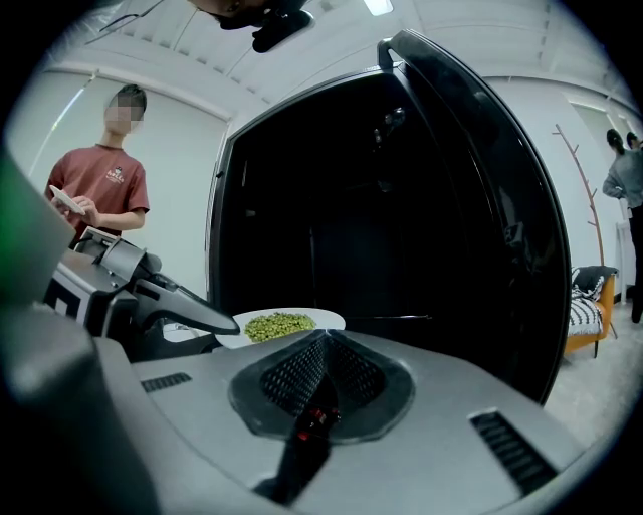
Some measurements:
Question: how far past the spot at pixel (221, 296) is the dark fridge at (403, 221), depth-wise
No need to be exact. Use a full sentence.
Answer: Along the optical axis, the dark fridge at (403, 221) lies beyond the spot at pixel (221, 296) by 159 millimetres.

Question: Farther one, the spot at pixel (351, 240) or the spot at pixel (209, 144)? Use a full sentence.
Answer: Between the spot at pixel (351, 240) and the spot at pixel (209, 144), the object deeper in the scene is the spot at pixel (209, 144).

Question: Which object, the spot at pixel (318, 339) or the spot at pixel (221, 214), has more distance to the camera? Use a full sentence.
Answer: Ranking the spot at pixel (318, 339) and the spot at pixel (221, 214) by depth, the farther comes out as the spot at pixel (221, 214).

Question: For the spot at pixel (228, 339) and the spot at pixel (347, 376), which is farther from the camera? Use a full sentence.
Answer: Depth comparison of the spot at pixel (228, 339) and the spot at pixel (347, 376): the farther is the spot at pixel (228, 339).

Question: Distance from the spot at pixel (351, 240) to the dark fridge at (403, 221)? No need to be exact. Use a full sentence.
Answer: The actual distance between the dark fridge at (403, 221) and the spot at pixel (351, 240) is close to 150 millimetres.

